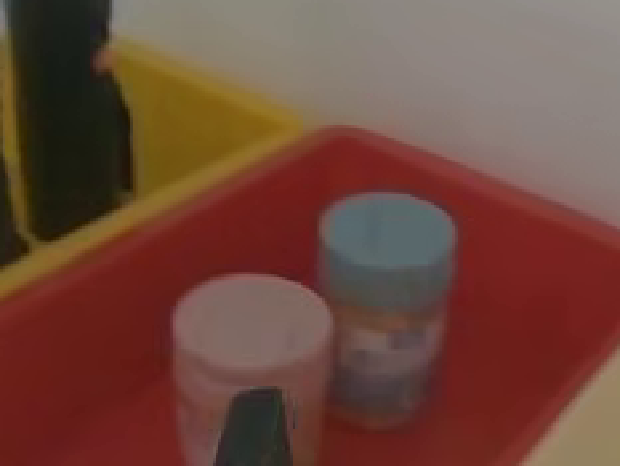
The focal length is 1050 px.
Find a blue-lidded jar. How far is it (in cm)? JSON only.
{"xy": [389, 243], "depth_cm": 37.4}
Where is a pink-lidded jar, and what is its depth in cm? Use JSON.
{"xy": [246, 328], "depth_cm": 32.5}
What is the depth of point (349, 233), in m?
0.38
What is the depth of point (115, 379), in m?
0.40
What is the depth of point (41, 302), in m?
0.35
